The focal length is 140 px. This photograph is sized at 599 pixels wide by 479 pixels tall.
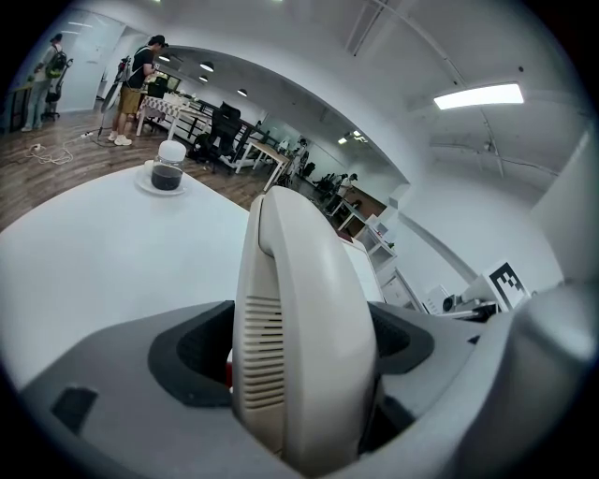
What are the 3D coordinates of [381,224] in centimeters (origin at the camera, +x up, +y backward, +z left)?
(25.6, -283.0, -178.7)

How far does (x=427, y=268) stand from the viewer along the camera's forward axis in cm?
185.8

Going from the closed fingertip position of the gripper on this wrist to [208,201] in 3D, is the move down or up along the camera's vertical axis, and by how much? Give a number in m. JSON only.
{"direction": "up", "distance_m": 0.148}

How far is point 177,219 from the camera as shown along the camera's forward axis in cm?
23.9

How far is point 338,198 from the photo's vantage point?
453.0 centimetres

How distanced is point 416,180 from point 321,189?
12.590 feet

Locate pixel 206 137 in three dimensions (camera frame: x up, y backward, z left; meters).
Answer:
(1.589, -1.757, 1.490)

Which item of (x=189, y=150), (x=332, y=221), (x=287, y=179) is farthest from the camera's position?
(x=332, y=221)

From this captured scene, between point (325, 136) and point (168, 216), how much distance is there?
21.636 feet

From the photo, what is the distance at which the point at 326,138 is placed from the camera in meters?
5.21

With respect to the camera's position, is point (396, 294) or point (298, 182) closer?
point (396, 294)

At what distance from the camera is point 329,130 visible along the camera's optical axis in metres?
5.04

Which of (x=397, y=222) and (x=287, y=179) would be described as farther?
(x=287, y=179)

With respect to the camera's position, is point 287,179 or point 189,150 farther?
point 287,179

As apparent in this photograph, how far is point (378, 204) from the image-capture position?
3836mm

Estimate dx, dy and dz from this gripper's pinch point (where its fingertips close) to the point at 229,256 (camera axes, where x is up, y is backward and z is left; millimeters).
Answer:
(13, -157, 148)

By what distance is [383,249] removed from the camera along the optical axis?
2.87 m

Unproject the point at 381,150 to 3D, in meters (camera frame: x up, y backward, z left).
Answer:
(1.745, -2.354, -1.648)

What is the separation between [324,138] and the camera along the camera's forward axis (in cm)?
520.1

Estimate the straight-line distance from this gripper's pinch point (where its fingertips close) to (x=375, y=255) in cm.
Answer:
337.2

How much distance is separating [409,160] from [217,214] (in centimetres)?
371.1

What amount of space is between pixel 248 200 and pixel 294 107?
212.58 inches

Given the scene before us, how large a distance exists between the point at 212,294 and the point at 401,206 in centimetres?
368.8

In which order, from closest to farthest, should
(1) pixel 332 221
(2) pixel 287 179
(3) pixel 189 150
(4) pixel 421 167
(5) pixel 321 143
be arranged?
(3) pixel 189 150, (4) pixel 421 167, (2) pixel 287 179, (1) pixel 332 221, (5) pixel 321 143

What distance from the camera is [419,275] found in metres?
1.92

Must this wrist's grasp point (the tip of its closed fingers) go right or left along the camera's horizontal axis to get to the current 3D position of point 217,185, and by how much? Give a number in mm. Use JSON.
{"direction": "left", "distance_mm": 1220}

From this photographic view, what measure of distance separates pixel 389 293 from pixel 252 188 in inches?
127.10
